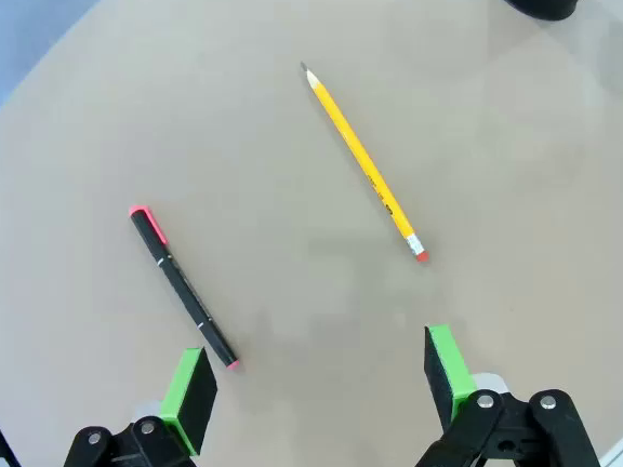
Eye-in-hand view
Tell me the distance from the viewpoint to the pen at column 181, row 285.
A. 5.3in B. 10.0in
B
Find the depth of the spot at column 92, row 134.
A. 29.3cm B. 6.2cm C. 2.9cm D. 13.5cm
A
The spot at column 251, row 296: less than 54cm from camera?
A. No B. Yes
B
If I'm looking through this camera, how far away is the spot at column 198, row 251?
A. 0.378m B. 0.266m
B
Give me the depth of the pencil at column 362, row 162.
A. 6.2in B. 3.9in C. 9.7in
C
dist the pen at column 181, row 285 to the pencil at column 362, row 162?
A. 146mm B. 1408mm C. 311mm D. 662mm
A
